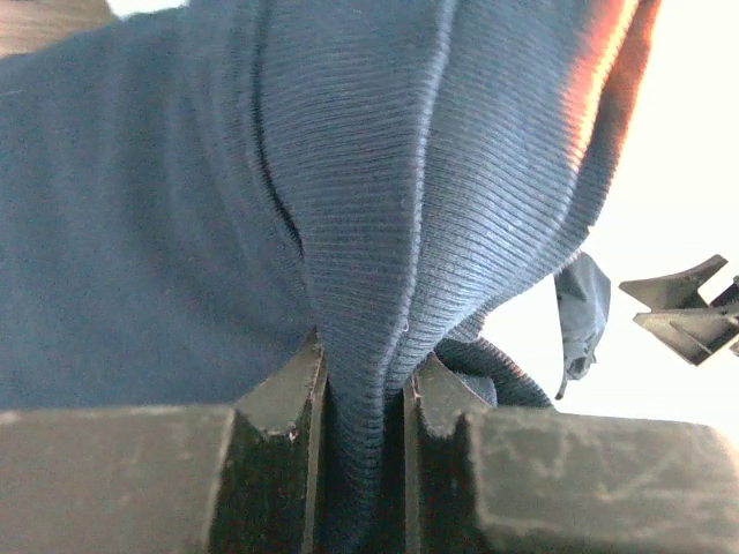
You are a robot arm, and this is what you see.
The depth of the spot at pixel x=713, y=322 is 48 cm.
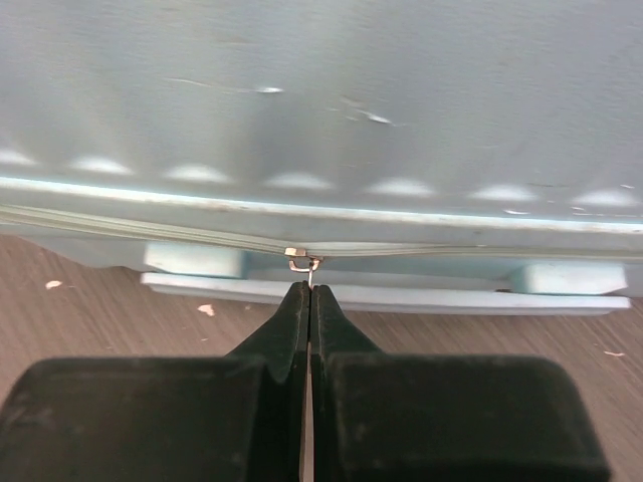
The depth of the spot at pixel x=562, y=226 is 13 cm.
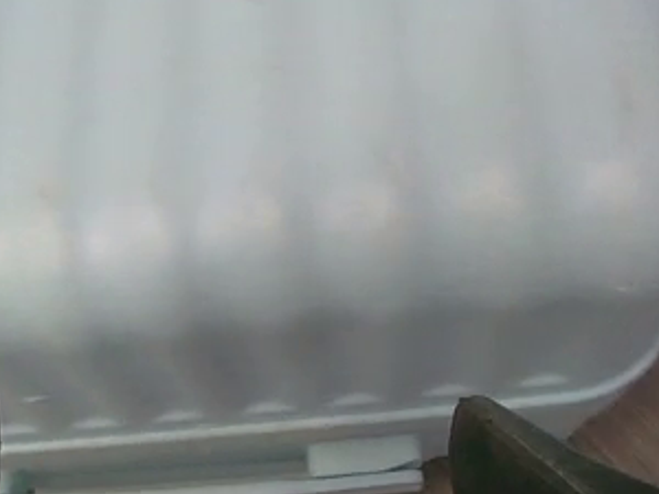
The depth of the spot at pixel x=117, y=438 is 31 cm.
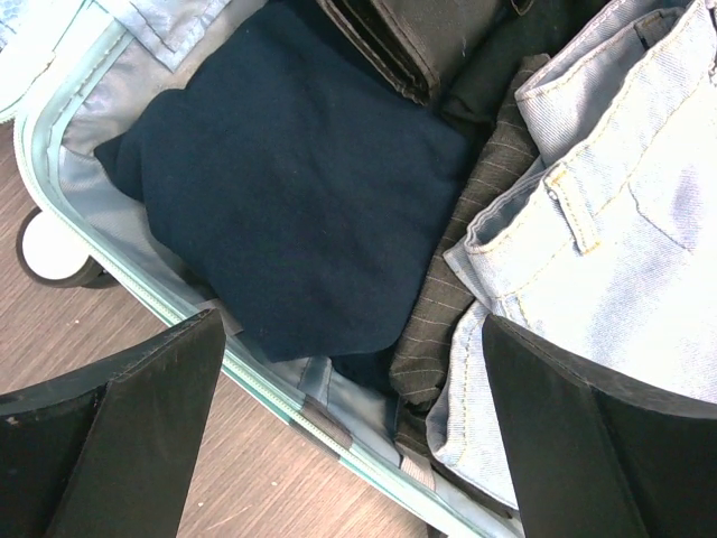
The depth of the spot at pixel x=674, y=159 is 24 cm.
